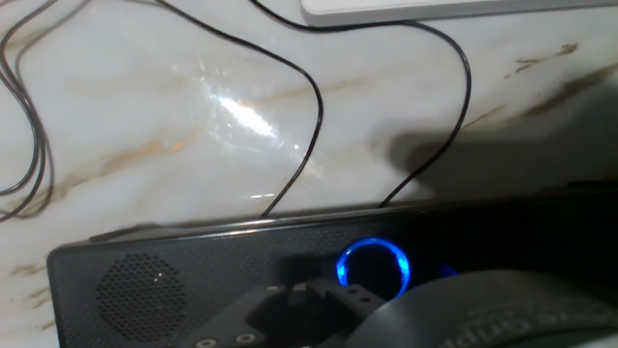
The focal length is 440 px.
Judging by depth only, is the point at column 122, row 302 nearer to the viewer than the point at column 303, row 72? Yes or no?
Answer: yes
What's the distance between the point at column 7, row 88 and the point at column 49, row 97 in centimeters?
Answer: 2.7 cm
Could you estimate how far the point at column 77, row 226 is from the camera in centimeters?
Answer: 27.2 cm
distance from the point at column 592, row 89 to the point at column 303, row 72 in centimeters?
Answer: 17.4 cm
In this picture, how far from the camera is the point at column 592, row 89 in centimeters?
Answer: 26.4 cm
